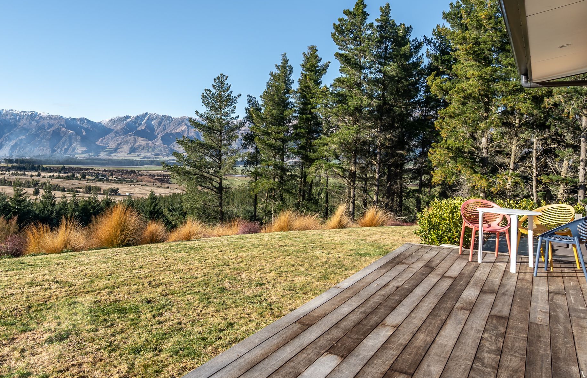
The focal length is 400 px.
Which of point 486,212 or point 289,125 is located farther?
point 289,125

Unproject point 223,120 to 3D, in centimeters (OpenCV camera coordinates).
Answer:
(-401, -381, 2155)

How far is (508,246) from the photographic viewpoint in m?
5.36

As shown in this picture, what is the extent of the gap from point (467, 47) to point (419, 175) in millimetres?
7189

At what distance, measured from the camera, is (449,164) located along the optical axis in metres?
15.0

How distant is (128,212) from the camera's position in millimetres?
8252

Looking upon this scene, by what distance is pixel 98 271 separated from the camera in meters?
4.57

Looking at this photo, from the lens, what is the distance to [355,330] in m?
2.73

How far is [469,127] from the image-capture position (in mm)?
14636

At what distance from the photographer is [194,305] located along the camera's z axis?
11.5 feet

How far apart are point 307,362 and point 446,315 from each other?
1.38 m

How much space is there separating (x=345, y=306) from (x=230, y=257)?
280cm

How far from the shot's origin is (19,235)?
8103 millimetres

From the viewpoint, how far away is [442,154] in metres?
15.1

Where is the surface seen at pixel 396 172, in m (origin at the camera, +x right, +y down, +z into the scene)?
(4.71, -0.82, 19.83)

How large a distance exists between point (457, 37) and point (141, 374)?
1531 centimetres

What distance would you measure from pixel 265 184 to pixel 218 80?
20.5 feet

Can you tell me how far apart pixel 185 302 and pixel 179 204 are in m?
29.4

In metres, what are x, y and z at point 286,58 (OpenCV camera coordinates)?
(-0.50, -6.93, 20.88)

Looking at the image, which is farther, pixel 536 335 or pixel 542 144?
pixel 542 144

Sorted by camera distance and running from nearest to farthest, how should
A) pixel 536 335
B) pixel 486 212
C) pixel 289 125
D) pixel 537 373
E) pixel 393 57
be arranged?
pixel 537 373 → pixel 536 335 → pixel 486 212 → pixel 393 57 → pixel 289 125

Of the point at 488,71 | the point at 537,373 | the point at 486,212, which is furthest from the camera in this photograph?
the point at 488,71

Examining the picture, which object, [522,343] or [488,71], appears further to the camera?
[488,71]
